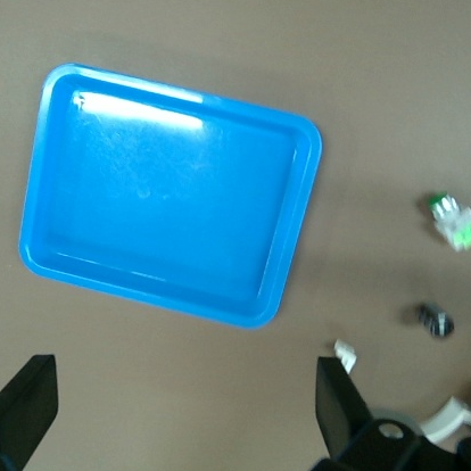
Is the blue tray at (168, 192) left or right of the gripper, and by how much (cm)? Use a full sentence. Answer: The lateral shift required before the jaws line up with the blue tray at (168, 192) is 4.7cm to the left.
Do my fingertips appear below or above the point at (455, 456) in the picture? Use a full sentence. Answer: In the picture, the fingertips are above the point at (455, 456).
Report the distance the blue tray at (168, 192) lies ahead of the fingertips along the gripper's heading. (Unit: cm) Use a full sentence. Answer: For the fingertips to be even with the blue tray at (168, 192), the arm must advance 39.4cm.
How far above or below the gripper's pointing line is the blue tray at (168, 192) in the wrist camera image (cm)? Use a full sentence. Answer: In the gripper's frame, the blue tray at (168, 192) sits relative to its pointing line, up or down, at 5.6cm up.
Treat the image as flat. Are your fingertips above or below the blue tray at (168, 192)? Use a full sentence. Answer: In the image, the fingertips are below the blue tray at (168, 192).
